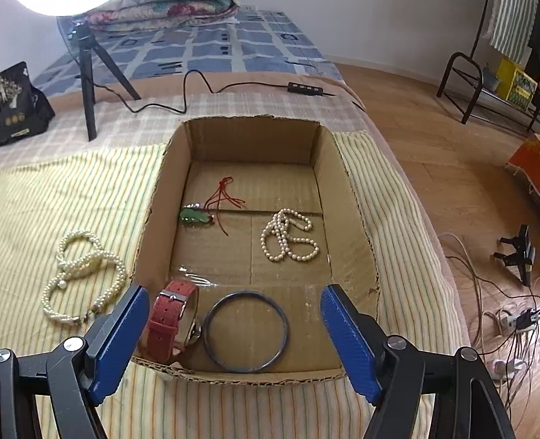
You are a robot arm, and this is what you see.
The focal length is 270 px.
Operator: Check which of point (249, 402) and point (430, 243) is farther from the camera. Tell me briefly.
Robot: I'd go with point (430, 243).
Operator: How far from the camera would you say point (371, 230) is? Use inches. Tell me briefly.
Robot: Roughly 11.5 inches from the viewpoint.
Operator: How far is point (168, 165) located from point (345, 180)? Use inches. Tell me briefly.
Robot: It comes to 6.8 inches.
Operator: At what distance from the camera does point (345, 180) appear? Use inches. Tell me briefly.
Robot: I'd say 10.0 inches.
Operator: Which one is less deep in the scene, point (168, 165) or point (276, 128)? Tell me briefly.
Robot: I'd say point (168, 165).
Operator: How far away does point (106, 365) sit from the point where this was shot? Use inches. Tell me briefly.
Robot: It's roughly 2.4 inches from the lens.
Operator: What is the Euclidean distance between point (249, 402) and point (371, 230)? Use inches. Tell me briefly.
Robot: It's about 8.4 inches.
